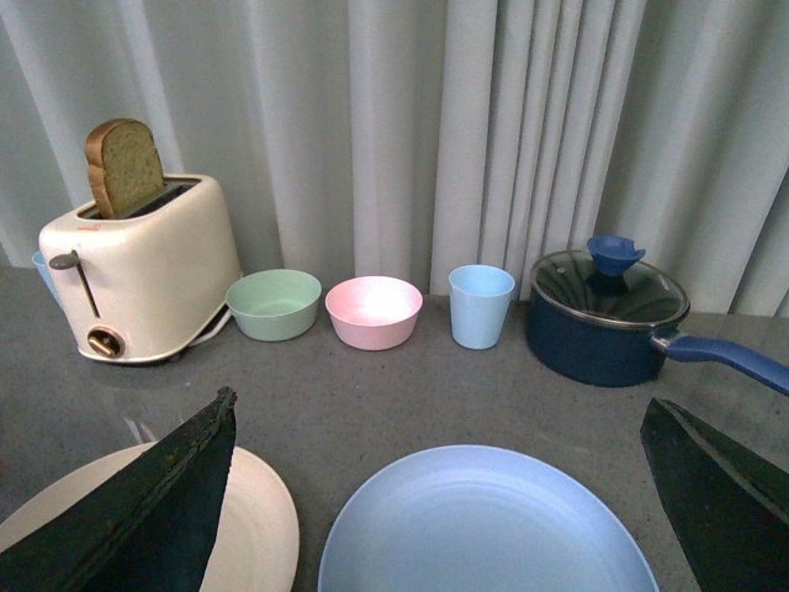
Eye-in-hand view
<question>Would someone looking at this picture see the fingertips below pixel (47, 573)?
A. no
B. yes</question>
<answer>A.</answer>
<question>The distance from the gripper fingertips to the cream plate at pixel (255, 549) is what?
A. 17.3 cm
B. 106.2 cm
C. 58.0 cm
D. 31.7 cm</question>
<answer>D.</answer>
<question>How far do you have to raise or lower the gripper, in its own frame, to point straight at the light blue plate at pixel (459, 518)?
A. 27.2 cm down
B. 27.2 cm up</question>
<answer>A.</answer>
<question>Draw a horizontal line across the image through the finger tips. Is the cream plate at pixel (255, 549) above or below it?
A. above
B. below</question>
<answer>B.</answer>
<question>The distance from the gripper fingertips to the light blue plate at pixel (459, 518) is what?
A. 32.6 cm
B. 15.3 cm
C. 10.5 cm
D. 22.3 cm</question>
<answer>A.</answer>
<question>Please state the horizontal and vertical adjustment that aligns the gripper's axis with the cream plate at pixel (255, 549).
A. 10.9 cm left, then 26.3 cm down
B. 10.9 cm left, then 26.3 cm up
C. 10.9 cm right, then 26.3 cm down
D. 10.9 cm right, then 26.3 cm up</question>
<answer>A.</answer>
